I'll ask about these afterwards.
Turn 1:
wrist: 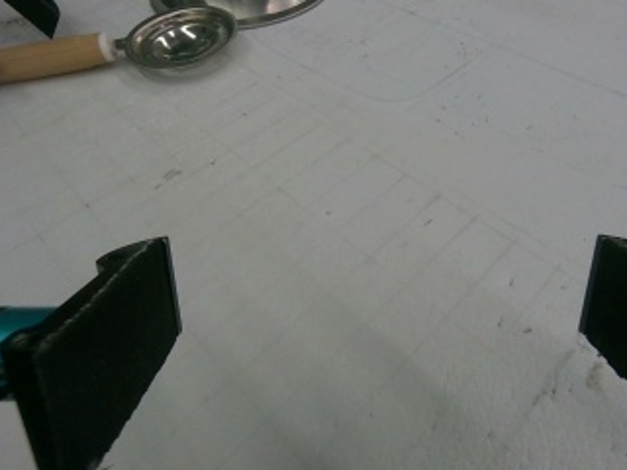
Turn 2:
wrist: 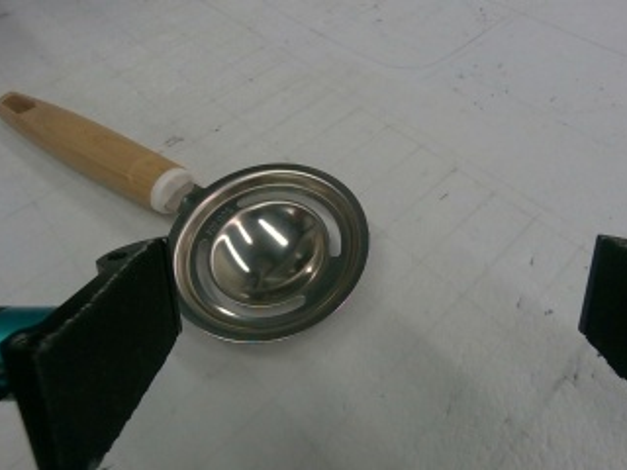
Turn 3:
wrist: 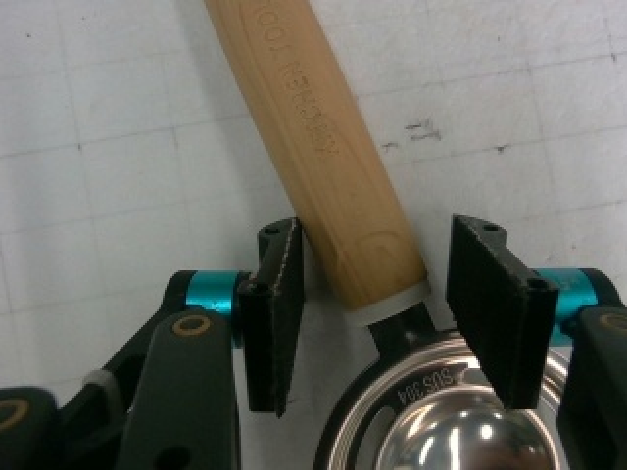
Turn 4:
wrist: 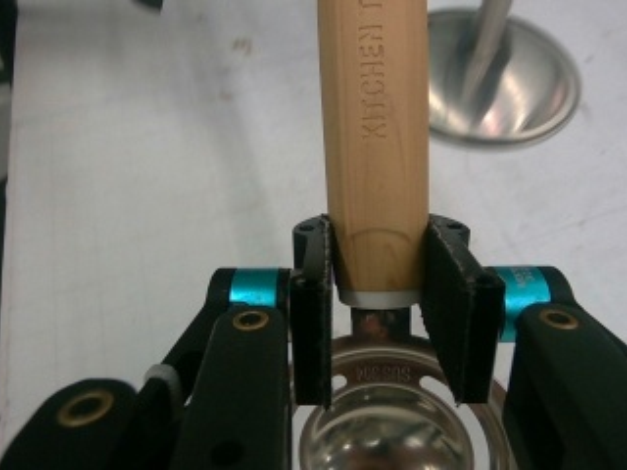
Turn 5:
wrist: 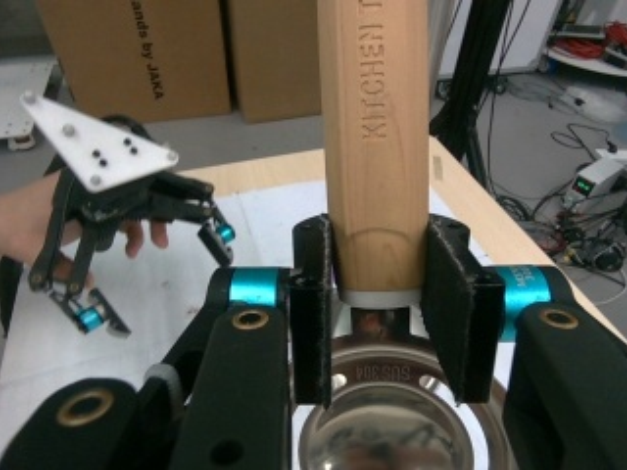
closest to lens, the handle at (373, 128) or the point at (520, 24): The handle at (373, 128)
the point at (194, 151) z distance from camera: 184.2 cm
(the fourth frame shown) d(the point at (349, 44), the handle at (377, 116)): 1.5 cm
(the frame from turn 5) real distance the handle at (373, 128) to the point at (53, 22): 196.1 cm
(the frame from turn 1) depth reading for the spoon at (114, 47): 28.0 cm
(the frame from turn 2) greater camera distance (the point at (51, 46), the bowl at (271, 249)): The point at (51, 46)
